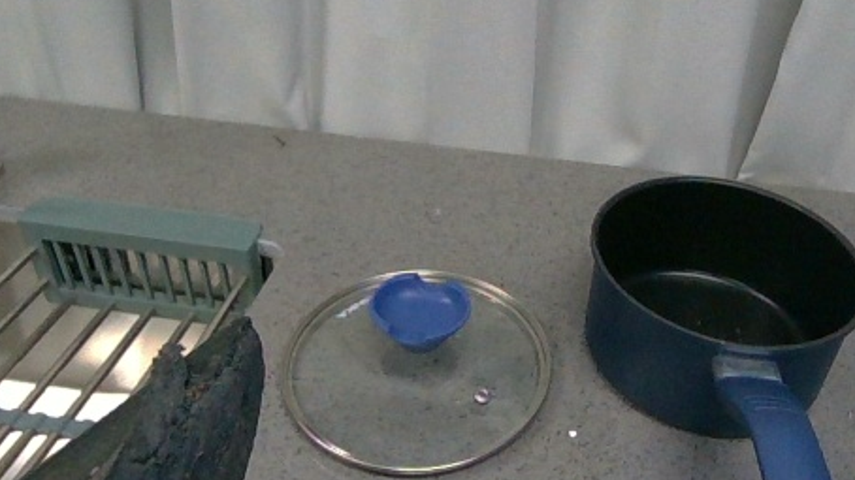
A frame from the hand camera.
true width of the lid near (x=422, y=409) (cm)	17
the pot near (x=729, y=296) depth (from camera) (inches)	22
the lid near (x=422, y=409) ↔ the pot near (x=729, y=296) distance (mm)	243
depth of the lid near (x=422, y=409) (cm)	45
